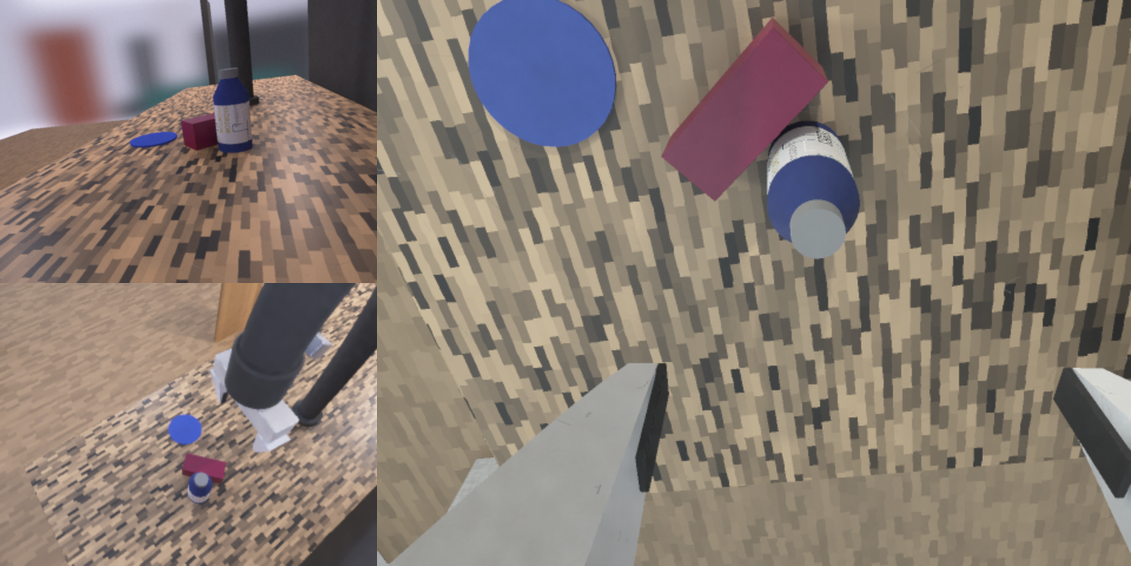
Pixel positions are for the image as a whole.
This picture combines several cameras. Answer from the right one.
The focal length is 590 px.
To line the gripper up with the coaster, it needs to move 171 millimetres to the left.
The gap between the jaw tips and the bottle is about 217 millimetres.
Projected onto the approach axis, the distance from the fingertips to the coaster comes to 315 millimetres.
